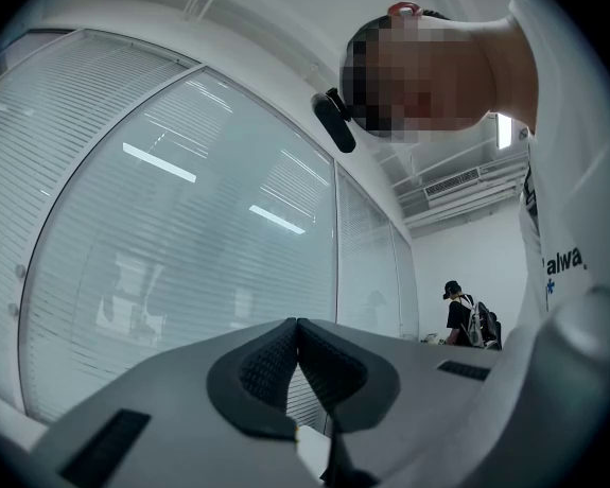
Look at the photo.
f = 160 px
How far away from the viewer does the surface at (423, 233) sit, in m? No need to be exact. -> 2.4
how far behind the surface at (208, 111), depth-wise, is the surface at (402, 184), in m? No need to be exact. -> 1.9
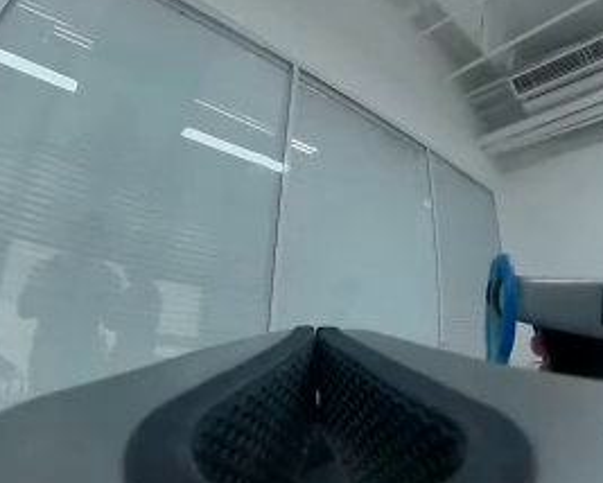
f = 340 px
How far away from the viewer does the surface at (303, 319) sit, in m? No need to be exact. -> 1.2
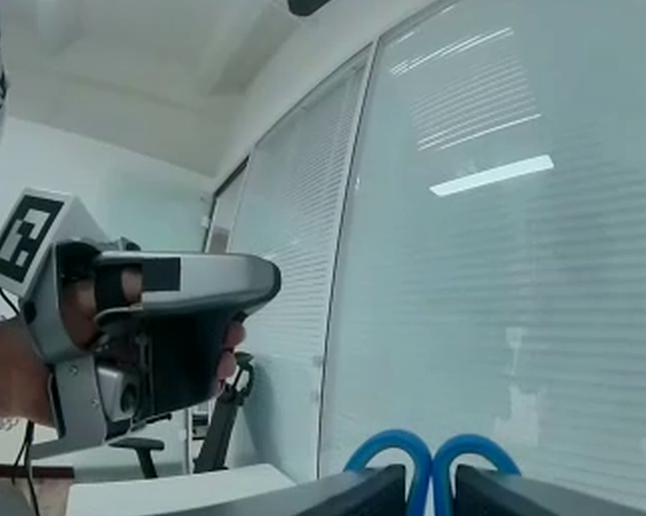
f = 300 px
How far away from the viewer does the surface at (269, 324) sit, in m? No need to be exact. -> 1.1
